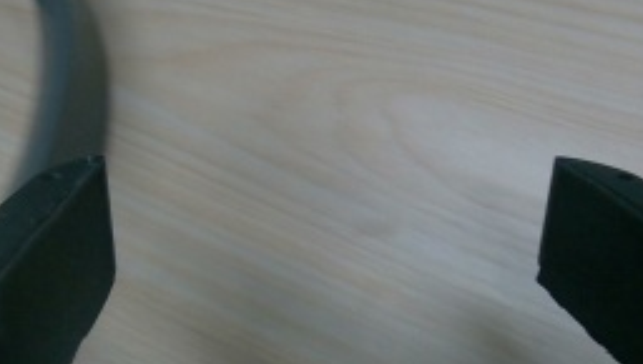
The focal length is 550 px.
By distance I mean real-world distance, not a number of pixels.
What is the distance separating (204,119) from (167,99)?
0.047 feet

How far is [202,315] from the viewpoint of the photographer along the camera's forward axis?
0.123m

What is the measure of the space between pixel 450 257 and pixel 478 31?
0.228 feet

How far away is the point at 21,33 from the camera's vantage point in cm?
17.0

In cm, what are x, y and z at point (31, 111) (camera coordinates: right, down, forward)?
(-8.6, -2.1, 15.4)

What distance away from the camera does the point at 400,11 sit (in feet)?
0.536

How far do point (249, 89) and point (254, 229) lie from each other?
4.3cm

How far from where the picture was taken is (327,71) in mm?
154

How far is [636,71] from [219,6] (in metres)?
0.120

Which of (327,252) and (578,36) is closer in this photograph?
(327,252)

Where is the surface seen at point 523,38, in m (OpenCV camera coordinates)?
(0.056, -0.040, 0.155)

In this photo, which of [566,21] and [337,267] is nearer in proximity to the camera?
[337,267]

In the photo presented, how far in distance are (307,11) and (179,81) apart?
45 mm

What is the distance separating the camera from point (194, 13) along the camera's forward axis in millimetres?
169

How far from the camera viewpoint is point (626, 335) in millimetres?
81

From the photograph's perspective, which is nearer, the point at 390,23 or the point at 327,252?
the point at 327,252

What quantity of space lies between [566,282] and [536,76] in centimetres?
7.3

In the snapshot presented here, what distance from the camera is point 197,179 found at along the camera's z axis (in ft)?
0.457

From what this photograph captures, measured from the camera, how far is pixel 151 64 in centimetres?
15.9

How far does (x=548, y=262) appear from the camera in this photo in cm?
10.0

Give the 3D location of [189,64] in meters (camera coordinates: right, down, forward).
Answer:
(-0.040, -0.035, 0.158)
